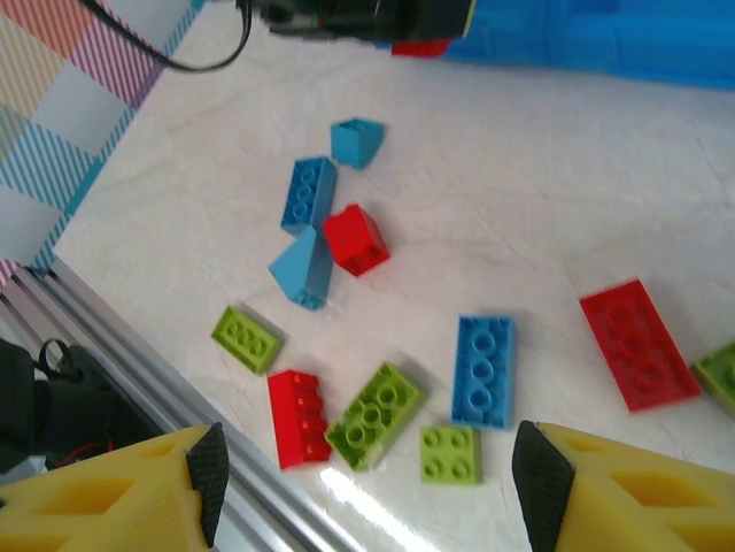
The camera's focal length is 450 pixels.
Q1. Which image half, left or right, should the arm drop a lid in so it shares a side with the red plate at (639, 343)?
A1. Right

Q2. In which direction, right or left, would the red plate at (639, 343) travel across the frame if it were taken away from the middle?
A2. Right

